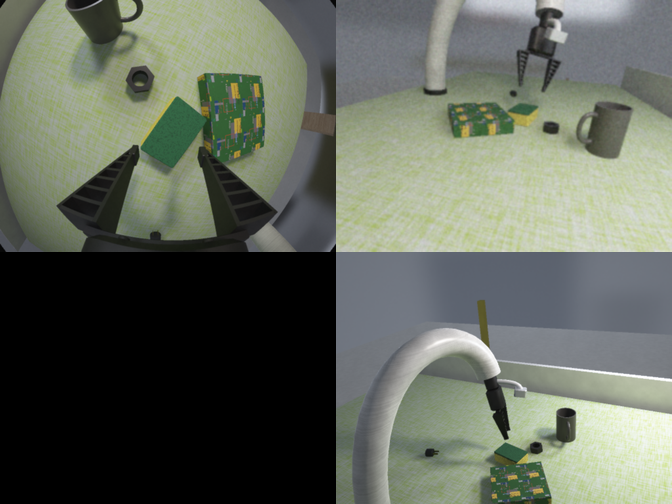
**The nut @ (139,71) is how far from the camera (cm)?**
18 centimetres

**Give me the depth of the sponge @ (172,131). Report lengths in cm.**
18 centimetres

**Is point (53,76) at a shallower depth than the plug @ (155,235)? Reply YES or NO.**
YES

**What is the distance between the camera and the box @ (232,114) (cm)?**
20 centimetres

**I want to know how far point (186,236) is from the camera. Report lengths in cm.**
28 centimetres

**Can you tell how far the mug @ (101,18) is from the camera (cm)?**
11 centimetres

**Tell me the distance between the camera and point (124,230). Report lengths in cm.**
24 centimetres

**Where along the depth axis is point (91,94), counting from the camera (cm)?**
18 centimetres

